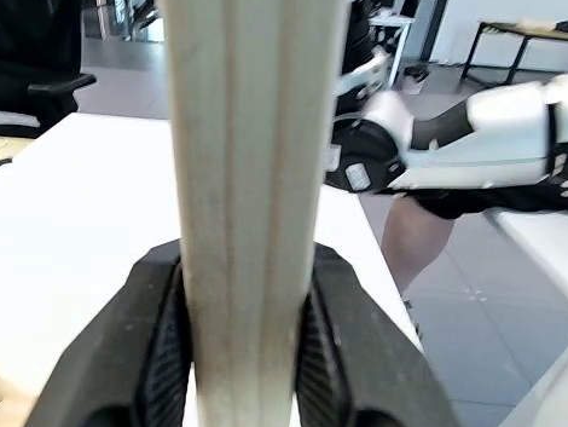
farther from lens, pixel (x=308, y=232) or pixel (x=492, y=153) = pixel (x=492, y=153)
pixel (x=296, y=294) or pixel (x=473, y=155) farther away = pixel (x=473, y=155)
lens-to-pixel (x=525, y=220) distance (centimeters) = 88
which nearer pixel (x=46, y=292) or pixel (x=371, y=56) = pixel (x=371, y=56)
